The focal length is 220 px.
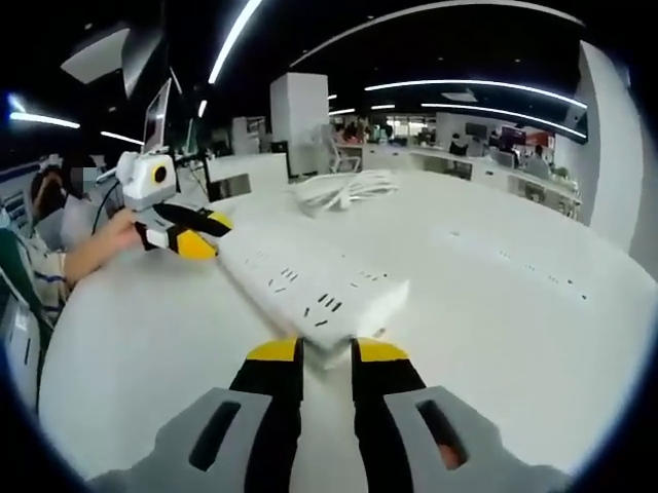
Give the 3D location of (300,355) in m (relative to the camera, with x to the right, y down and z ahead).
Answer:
(-0.012, 0.051, 0.093)

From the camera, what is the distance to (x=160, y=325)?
0.504 ft

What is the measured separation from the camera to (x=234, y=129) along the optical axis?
3.995 meters

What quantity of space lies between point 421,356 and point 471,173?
224.7cm

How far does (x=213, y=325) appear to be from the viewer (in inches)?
6.45

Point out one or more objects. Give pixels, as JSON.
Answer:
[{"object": "coiled cable", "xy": [343, 191]}, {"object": "screen", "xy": [159, 113]}]

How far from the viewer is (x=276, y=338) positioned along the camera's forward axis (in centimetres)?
15.6

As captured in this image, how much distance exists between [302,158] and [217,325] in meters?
4.446

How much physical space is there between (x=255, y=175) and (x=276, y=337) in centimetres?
198.6

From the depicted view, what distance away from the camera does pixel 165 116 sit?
443 millimetres

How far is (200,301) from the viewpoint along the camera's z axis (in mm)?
190

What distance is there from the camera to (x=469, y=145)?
2423 mm

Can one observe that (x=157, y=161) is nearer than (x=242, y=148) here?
Yes

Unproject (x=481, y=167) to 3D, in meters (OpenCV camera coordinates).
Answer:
(1.514, -0.777, 1.626)

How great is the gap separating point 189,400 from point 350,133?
15.213 ft

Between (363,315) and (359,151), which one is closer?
(363,315)

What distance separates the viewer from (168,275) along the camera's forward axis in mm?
227

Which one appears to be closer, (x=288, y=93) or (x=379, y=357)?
(x=379, y=357)
